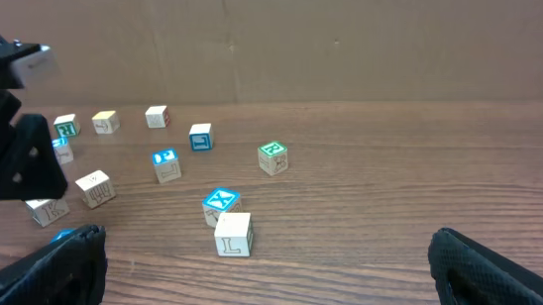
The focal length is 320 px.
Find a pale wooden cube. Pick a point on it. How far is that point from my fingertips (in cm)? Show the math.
Where the fingertips would meet: at (275, 243), depth: about 9.5 cm
Pale wooden cube: at (234, 227), depth: about 30.2 cm
Forward = object depth - fingertip depth = 30.2 - 9.5 = 20.7 cm
Right of the fingertips: about -4.0 cm
Down from the fingertips: about 6.1 cm
Straight-line distance = sqrt(forward^2 + right^2 + down^2) = sqrt(20.7^2 + (-4.0)^2 + 6.1^2) = 21.9 cm
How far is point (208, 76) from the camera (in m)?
0.631
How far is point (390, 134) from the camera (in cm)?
49.4
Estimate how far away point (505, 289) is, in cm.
6.7
